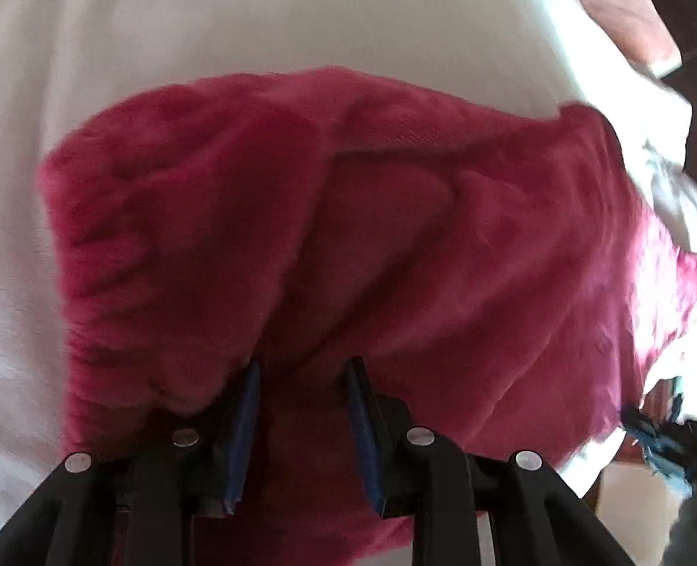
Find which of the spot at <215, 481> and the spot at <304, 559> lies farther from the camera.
spot at <304, 559>
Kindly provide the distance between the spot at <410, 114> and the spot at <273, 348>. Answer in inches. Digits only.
4.1
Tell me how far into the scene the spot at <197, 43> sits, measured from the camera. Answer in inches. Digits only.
4.8
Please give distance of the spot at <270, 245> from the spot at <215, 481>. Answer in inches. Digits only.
2.6
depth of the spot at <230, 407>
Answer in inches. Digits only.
3.6
